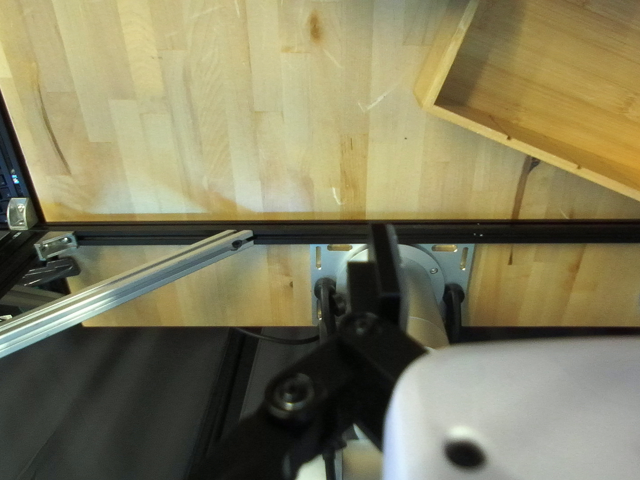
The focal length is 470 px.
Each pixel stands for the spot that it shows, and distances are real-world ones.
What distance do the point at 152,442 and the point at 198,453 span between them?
92 millimetres

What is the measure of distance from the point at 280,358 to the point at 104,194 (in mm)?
643

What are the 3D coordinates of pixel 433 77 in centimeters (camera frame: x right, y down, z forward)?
(9.4, -13.5, 38.0)

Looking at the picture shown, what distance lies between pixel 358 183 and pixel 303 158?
6.4cm

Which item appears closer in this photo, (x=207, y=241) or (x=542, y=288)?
(x=207, y=241)

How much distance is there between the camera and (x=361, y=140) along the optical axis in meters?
0.469

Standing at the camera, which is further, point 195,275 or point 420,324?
point 195,275

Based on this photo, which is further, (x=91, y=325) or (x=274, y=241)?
(x=91, y=325)

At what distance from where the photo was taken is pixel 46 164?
1.625ft

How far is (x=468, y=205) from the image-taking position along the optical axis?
0.503m

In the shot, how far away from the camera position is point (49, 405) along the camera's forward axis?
37.14 inches

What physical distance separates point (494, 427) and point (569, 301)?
22.34 inches

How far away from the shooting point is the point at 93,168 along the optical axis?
495 mm

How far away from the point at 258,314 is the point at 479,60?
0.382 metres

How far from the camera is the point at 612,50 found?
1.343 ft

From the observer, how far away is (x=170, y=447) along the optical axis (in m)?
0.897

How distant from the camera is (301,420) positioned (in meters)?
0.101

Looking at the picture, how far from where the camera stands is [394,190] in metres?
0.496

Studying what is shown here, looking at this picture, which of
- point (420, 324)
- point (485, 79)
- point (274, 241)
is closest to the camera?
point (485, 79)

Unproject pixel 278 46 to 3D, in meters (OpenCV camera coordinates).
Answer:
(-0.037, -0.177, 0.426)

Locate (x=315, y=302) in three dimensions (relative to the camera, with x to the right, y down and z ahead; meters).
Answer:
(-0.005, 0.076, 0.571)

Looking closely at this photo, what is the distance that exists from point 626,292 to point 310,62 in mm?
462

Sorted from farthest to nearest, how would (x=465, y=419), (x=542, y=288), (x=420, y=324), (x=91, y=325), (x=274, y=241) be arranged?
(x=91, y=325) → (x=542, y=288) → (x=274, y=241) → (x=420, y=324) → (x=465, y=419)
